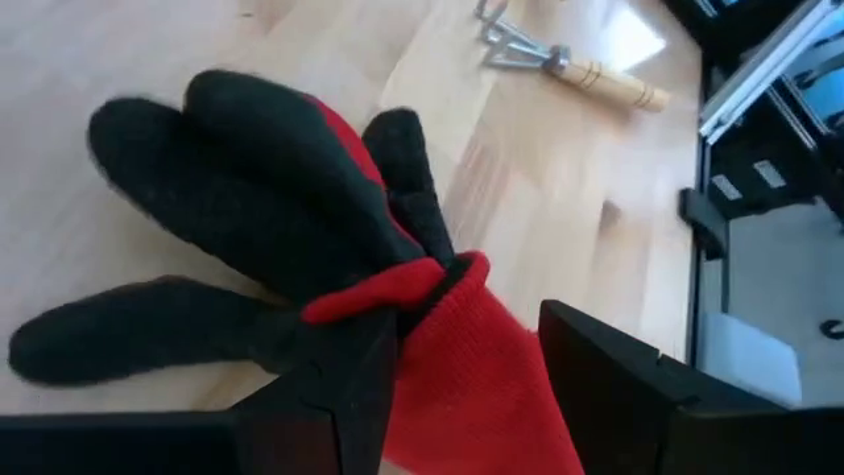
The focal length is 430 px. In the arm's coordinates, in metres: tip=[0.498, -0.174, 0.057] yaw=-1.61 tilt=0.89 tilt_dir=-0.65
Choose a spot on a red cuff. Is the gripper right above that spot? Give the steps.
Red cuff: pixel (454, 329)
Spot straight below the gripper: (464, 316)
Offset right in the picture ≈ -0.012 m
Offset up in the picture ≈ -0.005 m
Picture right, in the arm's axes = (cos(yaw), sin(yaw)) = (cos(-1.61), sin(-1.61)) = (-0.039, -0.999)
Picture up, in the arm's axes = (-sin(yaw), cos(yaw)) = (0.999, -0.039)
Move = offset right × picture right + offset up × picture up = -0.012 × (-0.039, -0.999) + (-0.005) × (0.999, -0.039) = (-0.005, 0.012) m
New position = tip + move = (0.498, -0.174) + (-0.005, 0.012) = (0.493, -0.162) m
Length of the move = √((-0.005)² + 0.012²) = 0.013 m
Lined up (within 0.02 m)? 0.013 < 0.02, so yes
